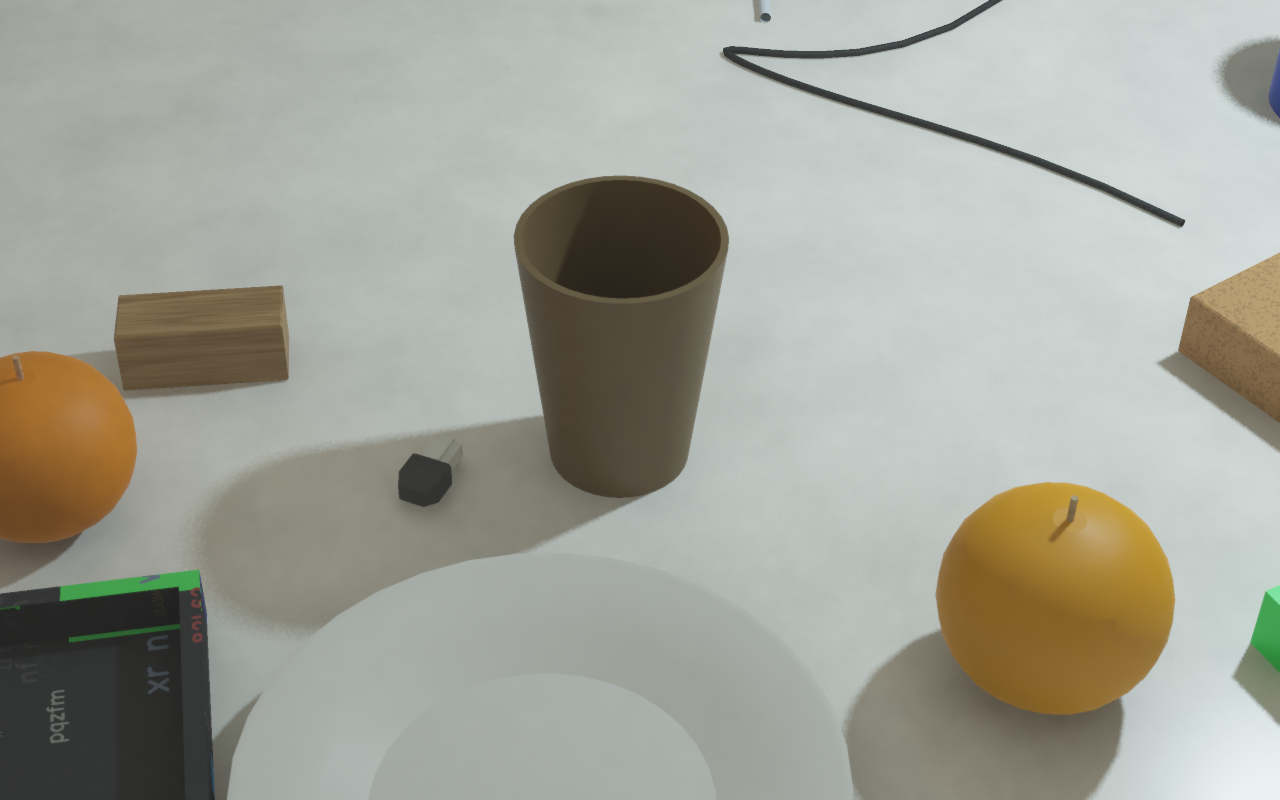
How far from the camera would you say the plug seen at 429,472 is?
About 82 cm.

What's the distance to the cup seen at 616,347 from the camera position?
About 77 cm.

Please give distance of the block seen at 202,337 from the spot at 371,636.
About 18 cm.

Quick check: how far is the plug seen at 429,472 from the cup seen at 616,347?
About 10 cm.

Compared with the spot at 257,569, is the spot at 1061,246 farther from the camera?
Yes.

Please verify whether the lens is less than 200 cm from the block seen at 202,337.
Yes.

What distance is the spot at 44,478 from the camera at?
About 76 cm.

